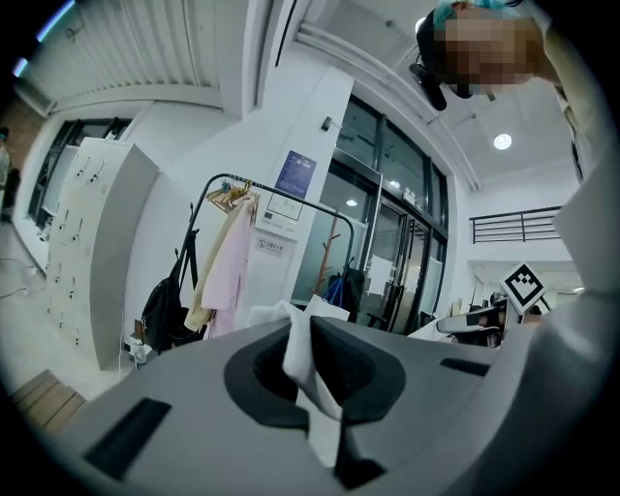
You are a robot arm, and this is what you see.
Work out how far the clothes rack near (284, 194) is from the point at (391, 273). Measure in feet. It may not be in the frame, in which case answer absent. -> Best guess: 6.9ft.
